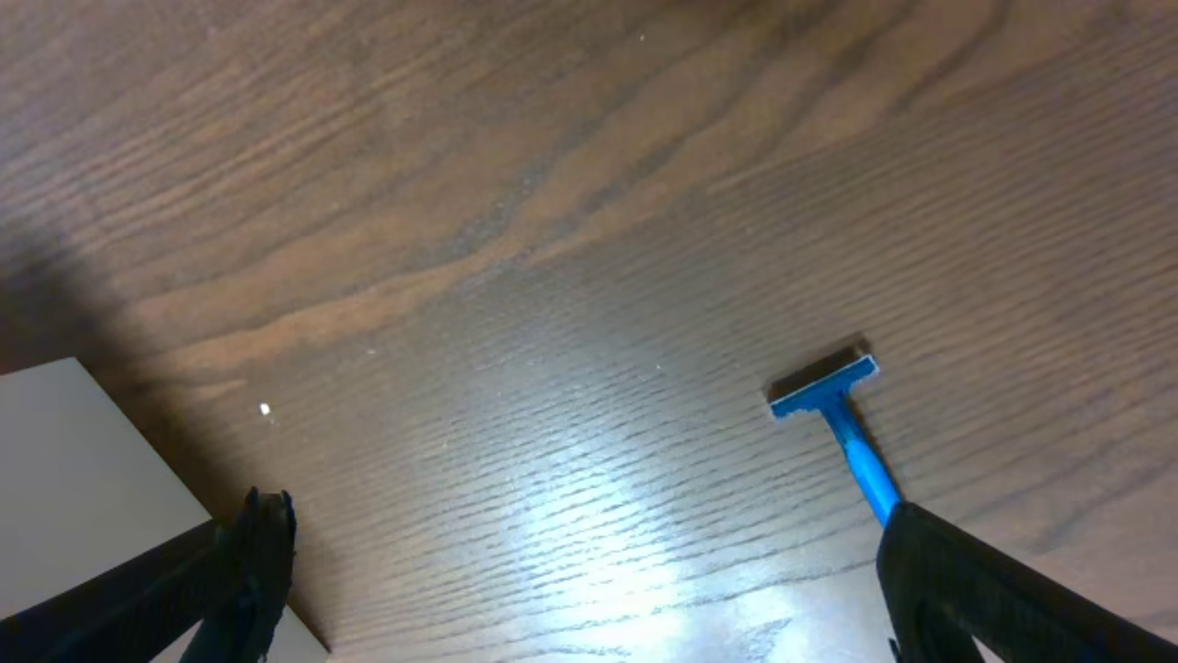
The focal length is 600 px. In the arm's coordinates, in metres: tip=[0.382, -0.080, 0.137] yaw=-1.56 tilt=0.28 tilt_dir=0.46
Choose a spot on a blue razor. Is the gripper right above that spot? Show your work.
Blue razor: pixel (816, 389)
Going straight down, the gripper lands at: (630, 349)
Offset right in the picture ≈ 0.071 m
Offset up in the picture ≈ -0.012 m
Picture right, in the arm's axes = (cos(yaw), sin(yaw)) = (cos(-1.56), sin(-1.56)) = (0.011, -1.000)
Picture up, in the arm's axes = (-sin(yaw), cos(yaw)) = (1.000, 0.011)
Move = offset right × picture right + offset up × picture up = 0.071 × (0.011, -1.000) + (-0.012) × (1.000, 0.011) = (-0.011, -0.071) m
New position = tip + move = (0.382, -0.080) + (-0.011, -0.071) = (0.371, -0.151) m
Length of the move = √((-0.011)² + (-0.071)²) = 0.072 m
Lined up (within 0.02 m)? 0.072 ≥ 0.02, so no
